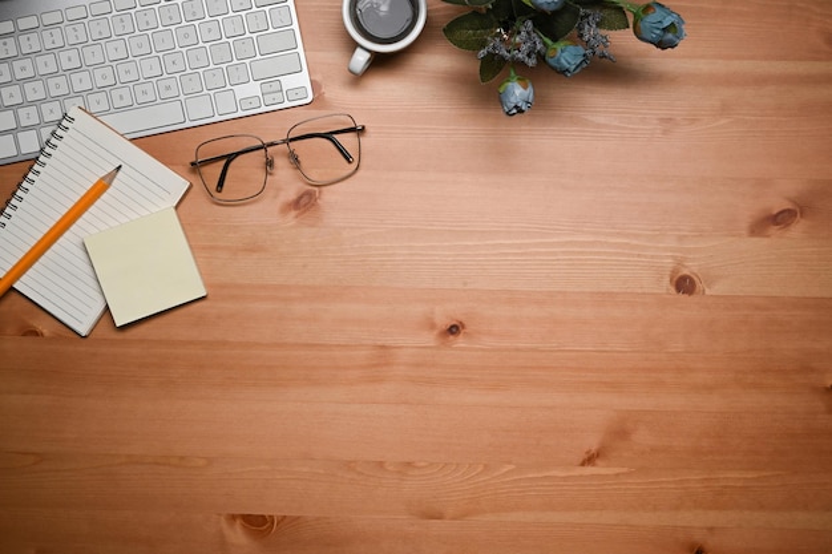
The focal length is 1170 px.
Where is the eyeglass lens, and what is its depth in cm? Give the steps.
Location: (324, 148)
Opposite edges: (290, 154), (359, 142)
Span in pixels = sqrt((359 - 290)^2 + (154 - 142)^2) = 70 px
Real span ≈ 5.7 cm
Distance = focal length * real span / span in pixels = 1170 * 5.7 / 70 = 95.3 cm
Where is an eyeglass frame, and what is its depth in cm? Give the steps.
Location: (291, 156)
Opposite edges: (197, 172), (360, 138)
Span in pixels = sqrt((360 - 197)^2 + (172 - 138)^2) = 167 px
Real span ≈ 13.5 cm
Distance = focal length * real span / span in pixels = 1170 * 13.5 / 167 = 94.6 cm
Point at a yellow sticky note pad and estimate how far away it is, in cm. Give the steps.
Location: (145, 266)
Opposite edges: (92, 262), (198, 271)
Span in pixels = sqrt((198 - 92)^2 + (271 - 262)^2) = 106 px
Real span ≈ 8.6 cm
Distance = focal length * real span / span in pixels = 1170 * 8.6 / 106 = 94.9 cm
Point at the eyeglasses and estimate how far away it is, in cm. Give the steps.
Location: (255, 161)
Opposite edges: (200, 174), (359, 141)
Span in pixels = sqrt((359 - 200)^2 + (174 - 141)^2) = 162 px
Real span ≈ 13.2 cm
Distance = focal length * real span / span in pixels = 1170 * 13.2 / 162 = 95.3 cm
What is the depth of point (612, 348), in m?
0.955
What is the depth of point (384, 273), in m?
0.954
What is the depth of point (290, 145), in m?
0.951
